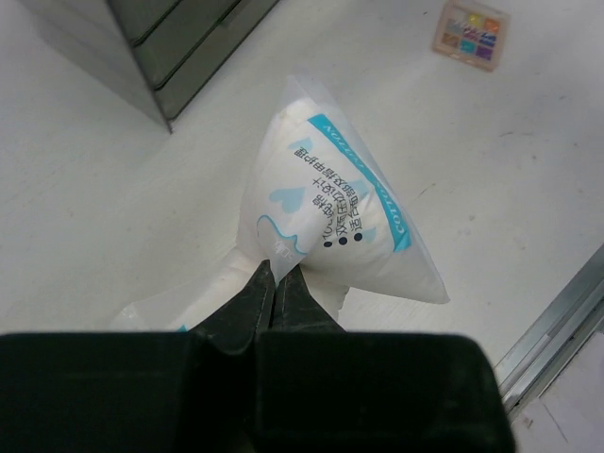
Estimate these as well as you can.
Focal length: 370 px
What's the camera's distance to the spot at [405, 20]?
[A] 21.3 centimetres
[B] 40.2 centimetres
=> B
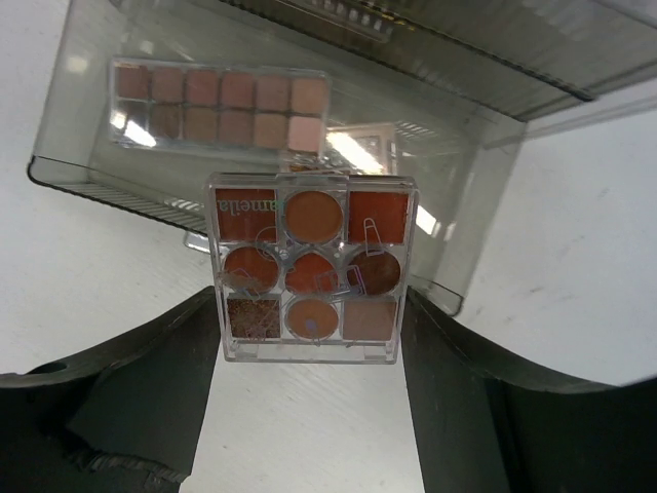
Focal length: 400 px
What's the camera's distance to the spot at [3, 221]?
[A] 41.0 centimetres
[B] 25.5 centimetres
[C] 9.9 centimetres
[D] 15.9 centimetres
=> B
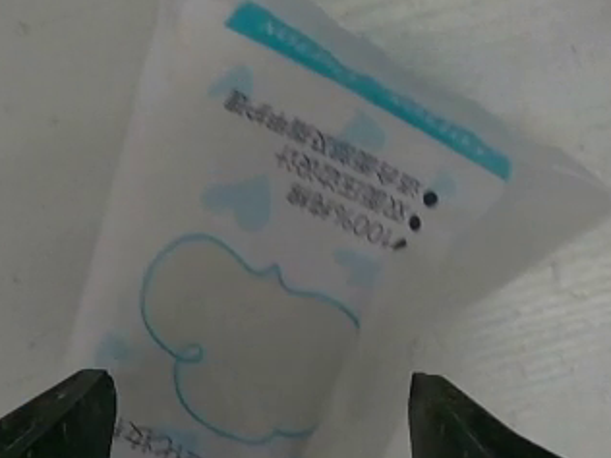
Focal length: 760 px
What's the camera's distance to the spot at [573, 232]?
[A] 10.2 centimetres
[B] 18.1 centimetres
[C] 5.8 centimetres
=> B
